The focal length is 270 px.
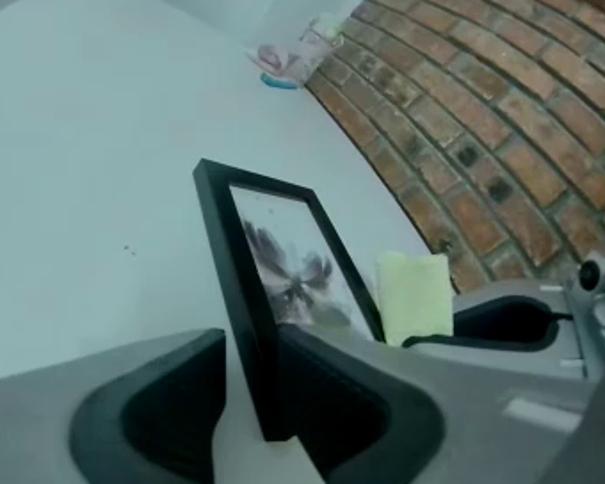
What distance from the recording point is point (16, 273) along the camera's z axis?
6.2 centimetres

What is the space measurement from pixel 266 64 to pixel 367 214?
1.341 feet

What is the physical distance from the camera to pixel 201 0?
0.45m

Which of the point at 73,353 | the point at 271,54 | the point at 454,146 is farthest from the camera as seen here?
the point at 271,54

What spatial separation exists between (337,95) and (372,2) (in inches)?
11.16

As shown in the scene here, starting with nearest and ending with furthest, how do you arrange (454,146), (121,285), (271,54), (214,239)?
(121,285), (214,239), (454,146), (271,54)

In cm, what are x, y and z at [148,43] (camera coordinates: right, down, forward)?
(-16.9, -22.5, 22.1)

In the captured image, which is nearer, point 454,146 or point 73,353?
point 73,353

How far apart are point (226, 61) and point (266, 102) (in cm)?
11.0

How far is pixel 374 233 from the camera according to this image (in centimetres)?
31.2

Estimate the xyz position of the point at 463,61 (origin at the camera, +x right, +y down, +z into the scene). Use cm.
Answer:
(32.0, -32.5, 41.5)

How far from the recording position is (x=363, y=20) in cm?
55.7

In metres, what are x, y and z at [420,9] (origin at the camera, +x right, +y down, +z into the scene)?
(0.292, -0.503, 0.461)

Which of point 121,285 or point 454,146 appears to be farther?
point 454,146

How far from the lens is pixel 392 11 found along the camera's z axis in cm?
50.5

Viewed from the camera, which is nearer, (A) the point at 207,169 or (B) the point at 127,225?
(B) the point at 127,225

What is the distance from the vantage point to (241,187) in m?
0.17

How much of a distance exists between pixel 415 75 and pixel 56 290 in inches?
24.77

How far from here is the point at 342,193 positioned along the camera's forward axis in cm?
32.3

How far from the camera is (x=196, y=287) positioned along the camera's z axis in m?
0.12

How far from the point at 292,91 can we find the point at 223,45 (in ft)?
0.58

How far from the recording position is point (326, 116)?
1.859 feet
